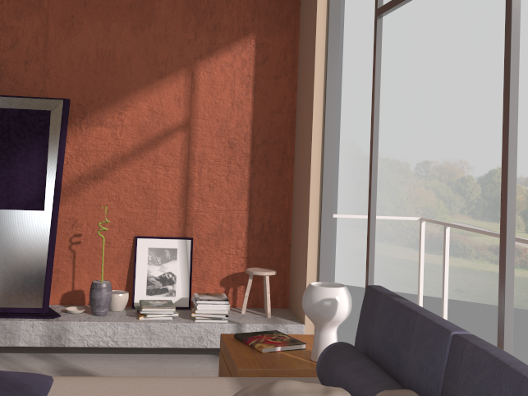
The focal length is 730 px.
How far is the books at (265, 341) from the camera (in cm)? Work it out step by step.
Edges: (234, 334), (305, 347)
Physical size ≈ 35.2 cm
Size in the image = √((305 - 234)² + (347 - 334)²) = 72 px
Distance = focal length · physical size / size in the image = 730 · 35.2 / 72 = 356.9 cm
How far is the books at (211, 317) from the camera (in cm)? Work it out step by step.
Edges: (191, 316), (228, 318)
Physical size ≈ 27.8 cm
Size in the image = √((228 - 191)² + (318 - 316)²) = 37 px
Distance = focal length · physical size / size in the image = 730 · 27.8 / 37 = 548.5 cm
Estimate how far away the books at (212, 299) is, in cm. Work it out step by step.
Edges: (192, 299), (228, 299)
Physical size ≈ 27.0 cm
Size in the image = 228 - 192 = 36 px
Distance = focal length · physical size / size in the image = 730 · 27.0 / 36 = 547.5 cm
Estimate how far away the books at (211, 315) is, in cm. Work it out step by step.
Edges: (190, 315), (228, 315)
Physical size ≈ 27.9 cm
Size in the image = 228 - 190 = 38 px
Distance = focal length · physical size / size in the image = 730 · 27.9 / 38 = 536.0 cm
